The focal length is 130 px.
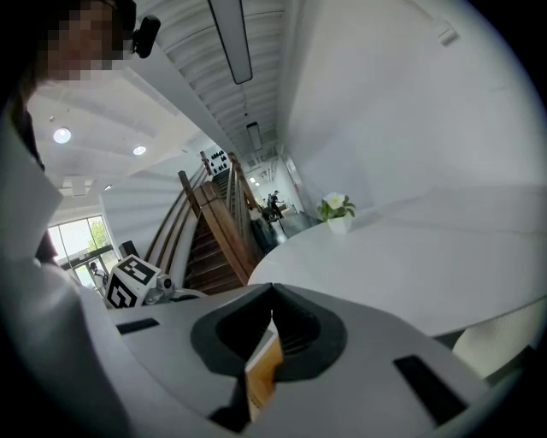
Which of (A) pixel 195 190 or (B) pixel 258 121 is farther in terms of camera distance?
(B) pixel 258 121

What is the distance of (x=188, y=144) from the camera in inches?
172.65

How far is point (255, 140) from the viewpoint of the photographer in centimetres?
253.8

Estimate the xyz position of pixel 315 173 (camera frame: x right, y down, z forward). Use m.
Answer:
(0.663, -0.787, 2.009)

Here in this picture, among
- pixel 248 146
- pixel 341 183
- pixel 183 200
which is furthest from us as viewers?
pixel 248 146

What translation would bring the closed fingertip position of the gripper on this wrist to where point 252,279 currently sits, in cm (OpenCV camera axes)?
(-7.4, 15.0, 31.4)

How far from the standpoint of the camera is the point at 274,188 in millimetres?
4834

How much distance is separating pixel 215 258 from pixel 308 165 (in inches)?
87.42

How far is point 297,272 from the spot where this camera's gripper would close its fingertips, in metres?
0.28

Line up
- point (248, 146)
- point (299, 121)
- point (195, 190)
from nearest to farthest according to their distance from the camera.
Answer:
1. point (195, 190)
2. point (299, 121)
3. point (248, 146)

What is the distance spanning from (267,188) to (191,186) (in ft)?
8.72

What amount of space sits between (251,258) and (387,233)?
1.00 m

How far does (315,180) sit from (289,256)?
6.543 feet

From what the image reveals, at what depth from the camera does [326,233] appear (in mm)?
501

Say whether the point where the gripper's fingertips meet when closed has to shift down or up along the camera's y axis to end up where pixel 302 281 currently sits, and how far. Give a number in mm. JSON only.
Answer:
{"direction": "down", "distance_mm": 103}

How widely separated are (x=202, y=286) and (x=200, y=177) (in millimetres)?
3536

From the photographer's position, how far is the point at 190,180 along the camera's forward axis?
123.33 inches

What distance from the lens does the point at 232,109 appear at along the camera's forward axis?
1688 millimetres

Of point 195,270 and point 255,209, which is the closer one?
point 195,270

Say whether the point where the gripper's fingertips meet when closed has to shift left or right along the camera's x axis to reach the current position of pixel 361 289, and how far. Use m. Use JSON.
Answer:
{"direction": "right", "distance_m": 0.170}

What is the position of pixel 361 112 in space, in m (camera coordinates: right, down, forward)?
(0.604, -0.767, 0.649)

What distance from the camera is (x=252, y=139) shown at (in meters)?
2.45

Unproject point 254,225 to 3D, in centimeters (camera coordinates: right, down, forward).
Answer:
(-40.3, 8.8, 238.9)

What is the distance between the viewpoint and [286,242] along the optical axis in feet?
2.00

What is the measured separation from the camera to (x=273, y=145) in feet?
11.76

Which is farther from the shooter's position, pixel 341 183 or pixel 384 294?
pixel 341 183

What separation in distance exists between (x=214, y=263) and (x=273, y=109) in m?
3.00
